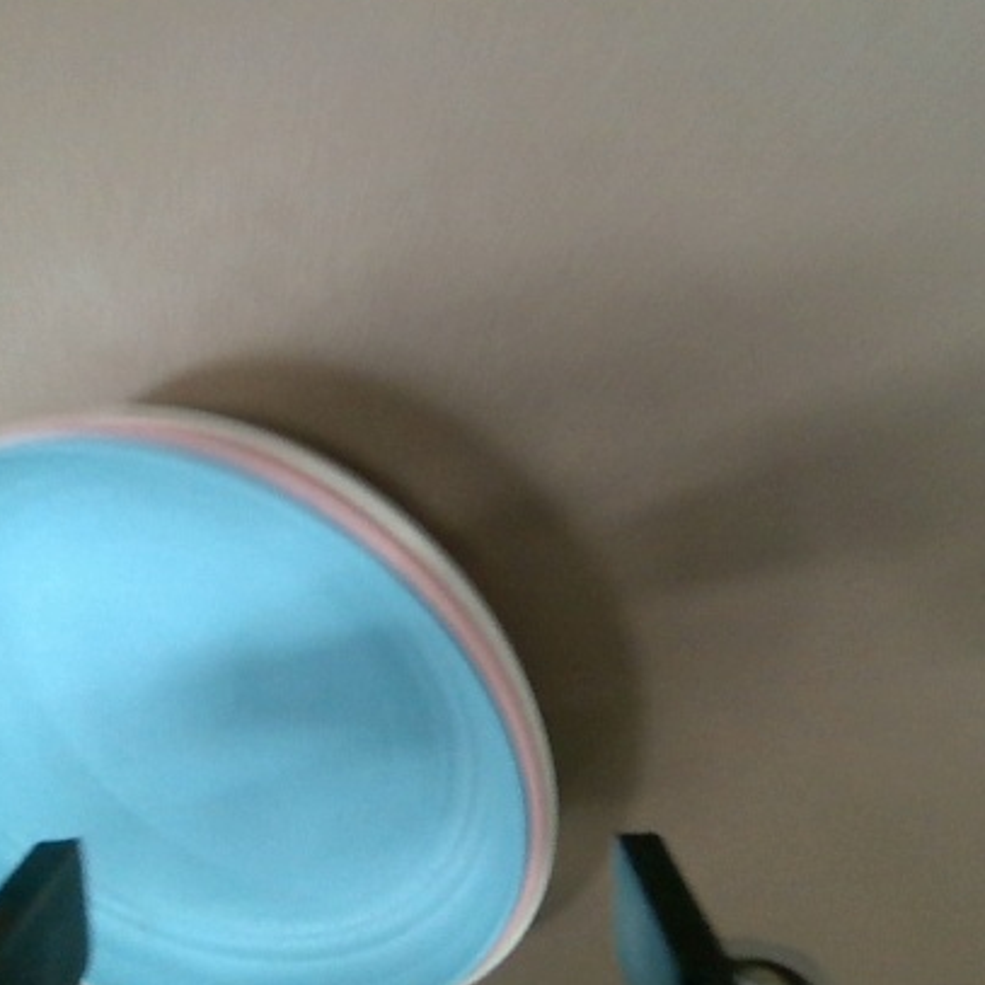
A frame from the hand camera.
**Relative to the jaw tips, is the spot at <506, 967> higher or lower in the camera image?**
lower

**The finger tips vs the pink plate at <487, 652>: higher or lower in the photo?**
lower

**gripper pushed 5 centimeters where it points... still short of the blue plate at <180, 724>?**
yes

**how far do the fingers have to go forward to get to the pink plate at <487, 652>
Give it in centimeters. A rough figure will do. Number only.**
4

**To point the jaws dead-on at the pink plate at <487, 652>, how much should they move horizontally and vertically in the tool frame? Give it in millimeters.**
right by 27 and up by 24

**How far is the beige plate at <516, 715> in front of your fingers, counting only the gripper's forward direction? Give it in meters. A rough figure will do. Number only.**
0.04

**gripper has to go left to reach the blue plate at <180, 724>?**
yes

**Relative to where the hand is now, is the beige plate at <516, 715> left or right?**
right

